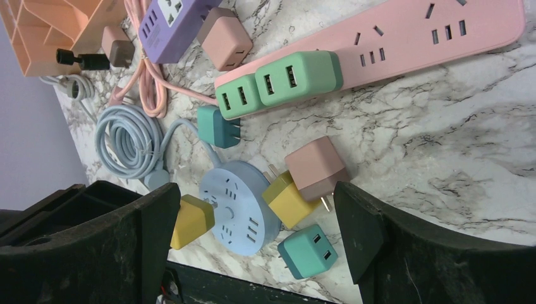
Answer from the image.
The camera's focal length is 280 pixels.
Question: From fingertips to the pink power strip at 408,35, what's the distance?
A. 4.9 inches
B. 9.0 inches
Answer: A. 4.9 inches

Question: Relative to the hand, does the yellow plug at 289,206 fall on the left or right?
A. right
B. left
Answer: A. right

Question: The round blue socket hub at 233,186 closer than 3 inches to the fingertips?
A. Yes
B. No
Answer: B. No

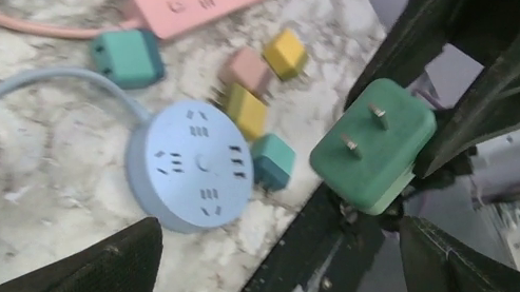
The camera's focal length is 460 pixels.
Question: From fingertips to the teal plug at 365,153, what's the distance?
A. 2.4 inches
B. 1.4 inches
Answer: B. 1.4 inches

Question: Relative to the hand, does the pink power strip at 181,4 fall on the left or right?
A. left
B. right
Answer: A. left

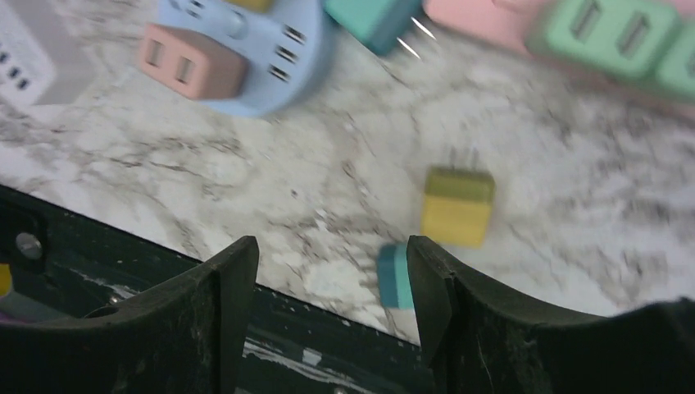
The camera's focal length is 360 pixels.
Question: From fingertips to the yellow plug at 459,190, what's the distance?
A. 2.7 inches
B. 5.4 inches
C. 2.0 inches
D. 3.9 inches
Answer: D. 3.9 inches

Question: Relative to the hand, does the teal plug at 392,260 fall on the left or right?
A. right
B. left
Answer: A. right

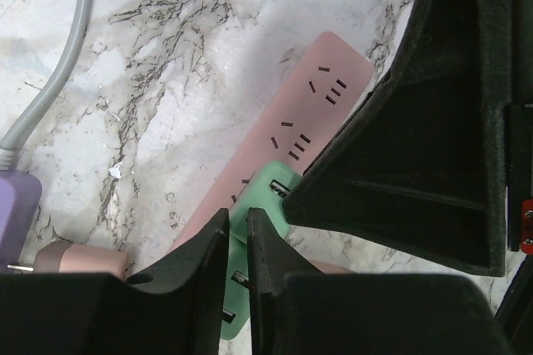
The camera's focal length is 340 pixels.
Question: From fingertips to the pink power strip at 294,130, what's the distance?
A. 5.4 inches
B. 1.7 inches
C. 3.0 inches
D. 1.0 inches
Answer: C. 3.0 inches

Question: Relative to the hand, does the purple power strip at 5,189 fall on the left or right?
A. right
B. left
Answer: B. left

